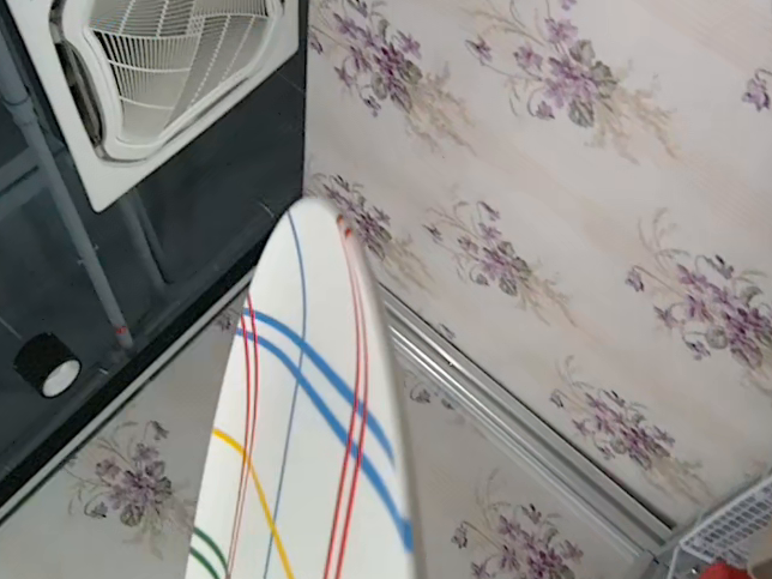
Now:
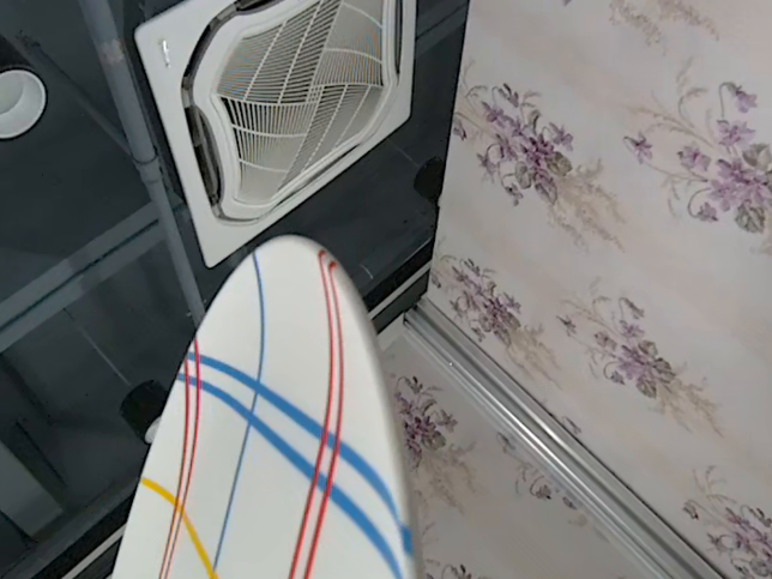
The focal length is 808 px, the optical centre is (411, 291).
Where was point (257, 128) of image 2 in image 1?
[136, 64]
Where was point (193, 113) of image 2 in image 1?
[65, 49]
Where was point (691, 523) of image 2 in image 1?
[557, 411]
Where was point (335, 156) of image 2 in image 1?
[223, 90]
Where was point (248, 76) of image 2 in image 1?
[122, 8]
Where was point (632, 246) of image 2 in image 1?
[481, 148]
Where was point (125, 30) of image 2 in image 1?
out of view
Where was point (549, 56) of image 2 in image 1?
out of view
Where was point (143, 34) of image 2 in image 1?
out of view
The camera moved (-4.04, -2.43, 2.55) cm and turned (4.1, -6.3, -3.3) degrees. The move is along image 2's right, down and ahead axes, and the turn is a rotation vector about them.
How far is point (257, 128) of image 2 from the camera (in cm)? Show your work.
Match in image 1: (136, 64)
Lens distortion: small, but non-square pixels can throw off triangulation
Estimated depth ≈ 239.1 cm
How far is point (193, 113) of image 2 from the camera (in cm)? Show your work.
Match in image 1: (65, 49)
Lens distortion: small, but non-square pixels can throw off triangulation
Estimated depth ≈ 217.1 cm
